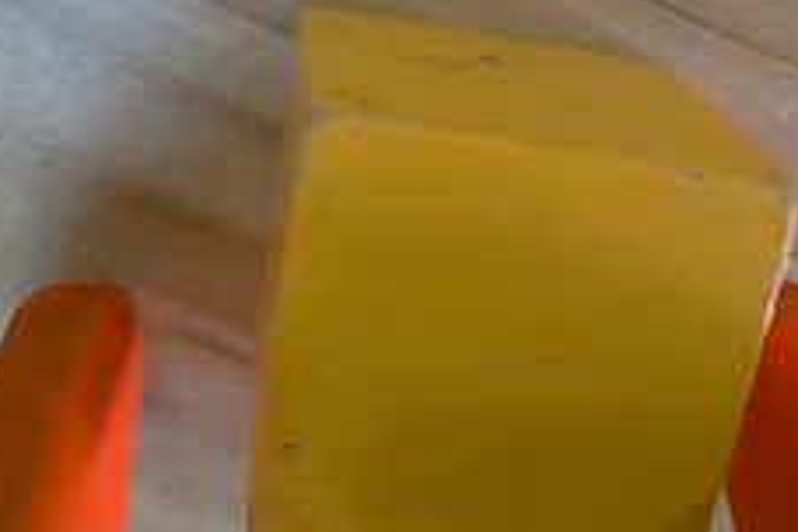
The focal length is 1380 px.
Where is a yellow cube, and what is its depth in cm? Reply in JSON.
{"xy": [505, 306], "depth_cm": 10.9}
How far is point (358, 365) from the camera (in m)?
0.111
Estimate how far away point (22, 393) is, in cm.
11.9
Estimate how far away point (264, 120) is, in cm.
14.3
